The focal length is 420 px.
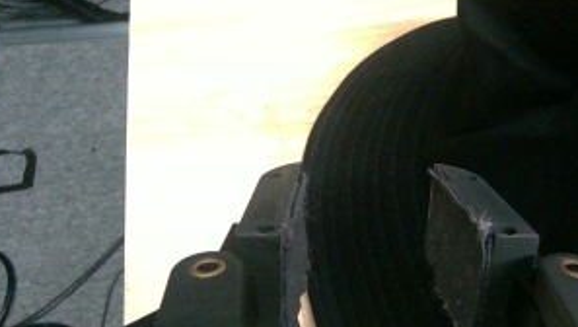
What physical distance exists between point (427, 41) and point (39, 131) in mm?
1011

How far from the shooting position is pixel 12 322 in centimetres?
79.6

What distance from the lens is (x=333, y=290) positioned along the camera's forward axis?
0.616ft

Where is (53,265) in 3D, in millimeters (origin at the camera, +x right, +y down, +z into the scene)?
(-453, 199, 851)

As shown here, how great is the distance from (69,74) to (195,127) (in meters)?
1.03

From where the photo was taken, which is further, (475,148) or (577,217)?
(475,148)

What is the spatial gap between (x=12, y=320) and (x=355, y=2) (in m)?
0.83

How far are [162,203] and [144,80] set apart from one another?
0.09 m

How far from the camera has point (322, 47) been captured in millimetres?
287

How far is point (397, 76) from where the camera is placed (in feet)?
0.82

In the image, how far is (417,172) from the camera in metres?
0.21

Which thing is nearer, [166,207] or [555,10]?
[555,10]

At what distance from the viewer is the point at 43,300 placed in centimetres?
81.4

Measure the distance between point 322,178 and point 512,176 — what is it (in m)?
0.10

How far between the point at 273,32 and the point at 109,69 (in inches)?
37.94

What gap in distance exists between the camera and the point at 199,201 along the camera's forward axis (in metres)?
0.22

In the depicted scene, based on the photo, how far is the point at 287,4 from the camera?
313 mm

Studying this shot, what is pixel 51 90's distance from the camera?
1102mm

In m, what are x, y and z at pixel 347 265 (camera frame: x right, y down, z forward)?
(0.027, 0.047, 0.193)

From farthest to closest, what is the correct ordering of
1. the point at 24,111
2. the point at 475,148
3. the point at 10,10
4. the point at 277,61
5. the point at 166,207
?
the point at 10,10 > the point at 24,111 > the point at 277,61 > the point at 166,207 > the point at 475,148

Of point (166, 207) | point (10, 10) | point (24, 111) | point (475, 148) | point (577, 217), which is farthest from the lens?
point (10, 10)

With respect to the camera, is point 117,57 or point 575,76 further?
point 117,57

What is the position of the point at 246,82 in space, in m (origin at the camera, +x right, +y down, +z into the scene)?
(-0.026, -0.050, 0.271)
